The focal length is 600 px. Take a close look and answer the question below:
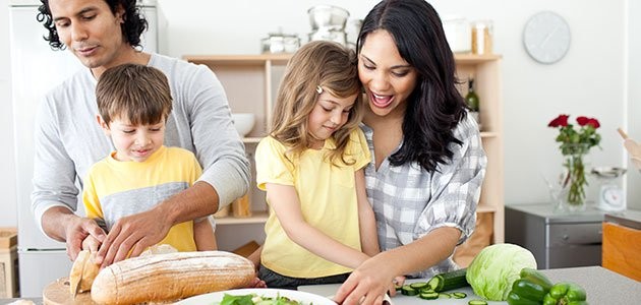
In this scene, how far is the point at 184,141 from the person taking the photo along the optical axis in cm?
171

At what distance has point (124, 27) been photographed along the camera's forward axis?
172cm

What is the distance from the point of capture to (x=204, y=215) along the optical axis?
58.1 inches

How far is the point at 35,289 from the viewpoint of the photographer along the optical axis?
9.80 ft

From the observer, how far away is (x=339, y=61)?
160cm

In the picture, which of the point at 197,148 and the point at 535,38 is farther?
the point at 535,38

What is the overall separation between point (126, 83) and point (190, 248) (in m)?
0.46

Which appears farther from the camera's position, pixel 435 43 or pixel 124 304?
pixel 435 43

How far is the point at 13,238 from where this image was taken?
314 cm

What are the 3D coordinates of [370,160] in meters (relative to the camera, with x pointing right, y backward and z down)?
(0.14, -1.65, 0.02)

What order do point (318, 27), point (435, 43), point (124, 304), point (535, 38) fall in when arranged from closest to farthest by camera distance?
point (124, 304) → point (435, 43) → point (318, 27) → point (535, 38)

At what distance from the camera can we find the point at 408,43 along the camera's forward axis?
1.45 metres

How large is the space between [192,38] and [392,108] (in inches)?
97.3

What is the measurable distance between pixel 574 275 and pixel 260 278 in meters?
0.83

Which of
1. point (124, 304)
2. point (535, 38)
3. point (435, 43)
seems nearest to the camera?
point (124, 304)

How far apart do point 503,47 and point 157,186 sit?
3101 mm

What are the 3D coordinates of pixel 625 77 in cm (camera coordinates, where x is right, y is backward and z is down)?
(216, -422, -53)

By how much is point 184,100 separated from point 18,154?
1705 mm

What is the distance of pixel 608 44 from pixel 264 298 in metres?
3.89

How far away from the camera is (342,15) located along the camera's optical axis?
135 inches

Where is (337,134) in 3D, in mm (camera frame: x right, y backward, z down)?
(46, -1624, -49)

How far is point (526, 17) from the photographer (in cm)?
407
